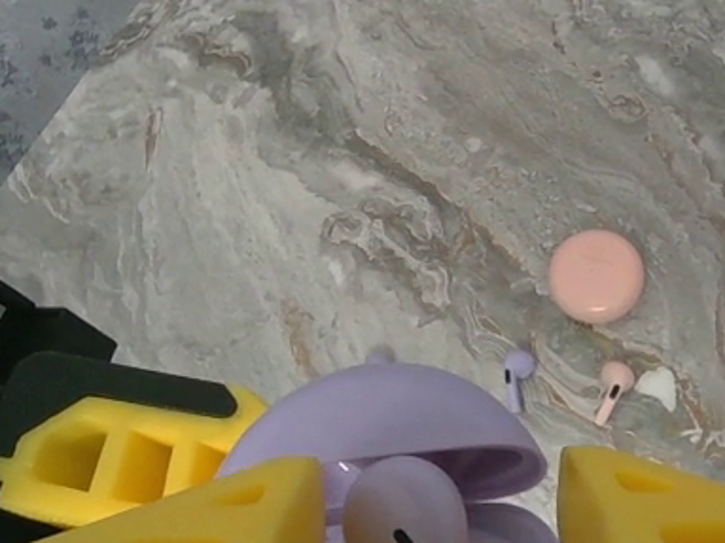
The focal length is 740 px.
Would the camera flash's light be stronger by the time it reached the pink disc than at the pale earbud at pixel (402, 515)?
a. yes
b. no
b
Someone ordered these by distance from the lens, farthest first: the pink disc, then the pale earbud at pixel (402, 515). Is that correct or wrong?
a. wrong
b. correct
b
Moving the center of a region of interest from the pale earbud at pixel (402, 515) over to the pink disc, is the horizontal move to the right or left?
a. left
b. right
b
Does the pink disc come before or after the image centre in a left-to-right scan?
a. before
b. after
b
